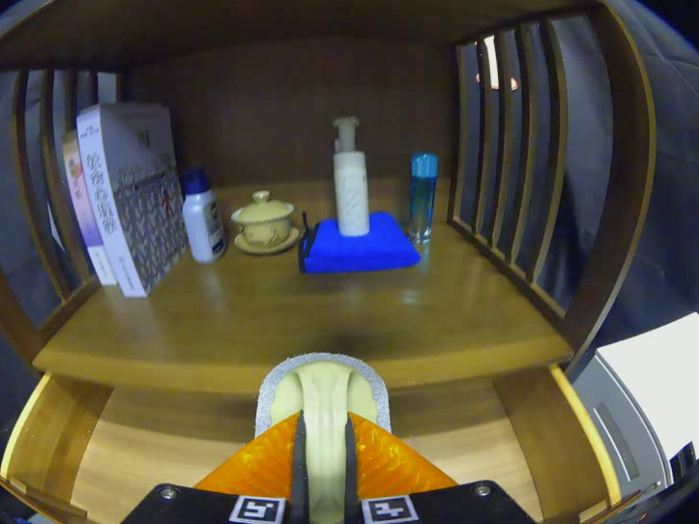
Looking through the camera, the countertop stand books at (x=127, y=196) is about 0.272m away.
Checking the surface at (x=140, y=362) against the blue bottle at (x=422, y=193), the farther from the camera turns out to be the blue bottle at (x=422, y=193).
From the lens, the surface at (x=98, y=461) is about 0.190m away.
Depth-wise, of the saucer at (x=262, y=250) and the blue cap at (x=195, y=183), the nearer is the blue cap.
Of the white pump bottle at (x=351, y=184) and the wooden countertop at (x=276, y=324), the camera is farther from the white pump bottle.
